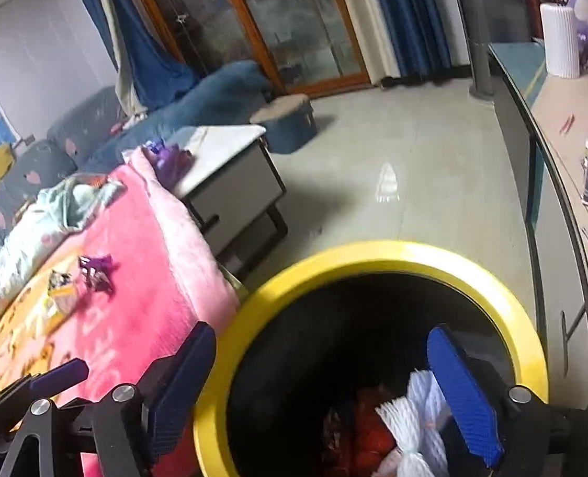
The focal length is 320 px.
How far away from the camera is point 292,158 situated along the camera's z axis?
1653 millimetres

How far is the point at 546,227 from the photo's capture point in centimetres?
46.1

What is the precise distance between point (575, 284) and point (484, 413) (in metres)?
0.39

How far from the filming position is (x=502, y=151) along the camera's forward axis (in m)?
1.06

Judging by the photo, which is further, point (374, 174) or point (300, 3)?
point (300, 3)

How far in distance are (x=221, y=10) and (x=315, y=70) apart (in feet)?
3.11

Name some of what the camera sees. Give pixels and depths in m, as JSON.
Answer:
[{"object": "yellow wrapper", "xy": [60, 292], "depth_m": 0.331}, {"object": "red snack wrapper", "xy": [366, 435], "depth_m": 0.345}, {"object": "low white table", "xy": [230, 164], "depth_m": 0.918}, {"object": "white vase", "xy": [560, 38], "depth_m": 0.454}, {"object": "yellow-rimmed black bin", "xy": [377, 258], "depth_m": 0.280}]

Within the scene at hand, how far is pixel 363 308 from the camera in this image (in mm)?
317

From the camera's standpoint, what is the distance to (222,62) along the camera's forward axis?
245.1 centimetres

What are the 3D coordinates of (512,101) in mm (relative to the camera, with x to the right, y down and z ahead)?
(524, -342, 598)

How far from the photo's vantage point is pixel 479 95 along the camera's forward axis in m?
1.38

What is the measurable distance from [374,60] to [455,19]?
0.60m

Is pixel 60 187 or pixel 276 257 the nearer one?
pixel 60 187

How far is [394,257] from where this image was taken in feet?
0.89

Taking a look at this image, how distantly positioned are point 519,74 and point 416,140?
0.75 metres

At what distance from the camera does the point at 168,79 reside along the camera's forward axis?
7.505 ft

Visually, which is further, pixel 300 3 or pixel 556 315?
pixel 300 3

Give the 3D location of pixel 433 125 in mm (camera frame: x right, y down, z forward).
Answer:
(665, -555, 1377)
